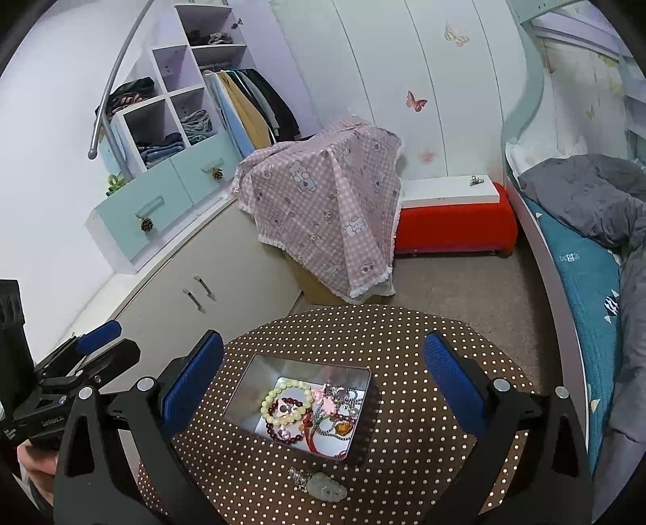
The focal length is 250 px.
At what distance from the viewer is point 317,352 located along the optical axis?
0.331 metres

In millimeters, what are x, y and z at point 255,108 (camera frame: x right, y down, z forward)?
(-342, -804, 1079)

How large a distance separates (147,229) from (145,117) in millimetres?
558

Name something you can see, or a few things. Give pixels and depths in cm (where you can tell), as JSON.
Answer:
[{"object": "brown dotted table", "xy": [403, 423], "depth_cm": 21.3}, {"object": "metal tin", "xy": [258, 371], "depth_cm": 27.5}, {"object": "silver chain", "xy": [327, 487]}]

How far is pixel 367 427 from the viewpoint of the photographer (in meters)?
0.223

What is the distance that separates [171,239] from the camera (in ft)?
2.763

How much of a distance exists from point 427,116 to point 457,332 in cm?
135.4

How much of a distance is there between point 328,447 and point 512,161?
1.479 meters

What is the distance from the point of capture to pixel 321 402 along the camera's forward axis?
0.261 meters

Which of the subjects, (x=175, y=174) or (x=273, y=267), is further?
(x=273, y=267)

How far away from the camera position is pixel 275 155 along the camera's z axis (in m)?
1.055

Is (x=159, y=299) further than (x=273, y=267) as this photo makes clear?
No

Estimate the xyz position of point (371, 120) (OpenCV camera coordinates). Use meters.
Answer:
(0.298, -0.854, 1.293)

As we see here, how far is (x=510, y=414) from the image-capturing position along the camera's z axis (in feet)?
0.152

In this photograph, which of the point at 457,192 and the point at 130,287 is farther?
the point at 457,192

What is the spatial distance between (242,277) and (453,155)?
1.348 meters

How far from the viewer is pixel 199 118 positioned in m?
0.953

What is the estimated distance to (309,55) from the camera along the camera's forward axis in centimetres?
110.9
